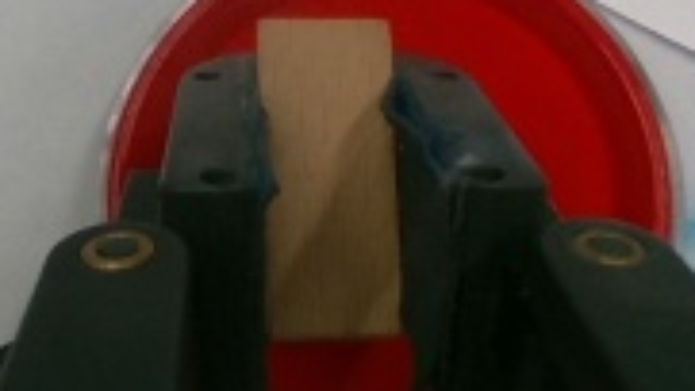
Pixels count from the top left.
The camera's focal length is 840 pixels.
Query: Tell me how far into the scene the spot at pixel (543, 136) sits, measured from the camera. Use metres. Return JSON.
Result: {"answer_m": 0.118}
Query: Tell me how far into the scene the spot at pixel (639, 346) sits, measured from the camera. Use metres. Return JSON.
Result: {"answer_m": 0.067}
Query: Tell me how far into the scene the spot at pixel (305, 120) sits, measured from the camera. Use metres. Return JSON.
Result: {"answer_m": 0.101}
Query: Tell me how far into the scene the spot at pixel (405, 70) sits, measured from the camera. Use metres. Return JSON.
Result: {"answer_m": 0.103}
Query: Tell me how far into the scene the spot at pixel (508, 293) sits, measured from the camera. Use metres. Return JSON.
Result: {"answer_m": 0.086}
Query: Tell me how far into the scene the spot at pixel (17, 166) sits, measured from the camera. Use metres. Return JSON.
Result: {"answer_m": 0.129}
